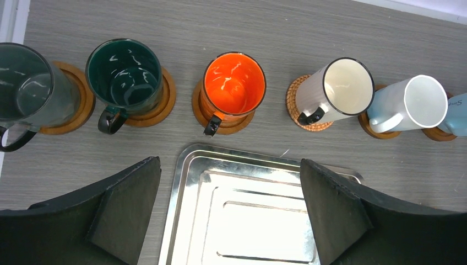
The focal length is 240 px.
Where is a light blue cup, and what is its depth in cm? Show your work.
Location: (452, 125)
Edge pixels: (452, 97), (452, 133)
Size in pixels = 133 − 97 = 36 px
Actual size ≈ 7.1 cm
Depth = focal length × actual size ÷ size in pixels = 240 × 7.1 ÷ 36 = 47.3 cm
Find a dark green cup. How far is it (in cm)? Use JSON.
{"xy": [124, 70], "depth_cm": 34.6}
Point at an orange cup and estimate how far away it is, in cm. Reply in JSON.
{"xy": [234, 79], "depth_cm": 39.1}
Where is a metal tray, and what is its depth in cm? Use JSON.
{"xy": [237, 223], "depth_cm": 39.3}
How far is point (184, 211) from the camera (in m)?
0.377
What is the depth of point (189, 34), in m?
0.411
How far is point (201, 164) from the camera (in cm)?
38.9
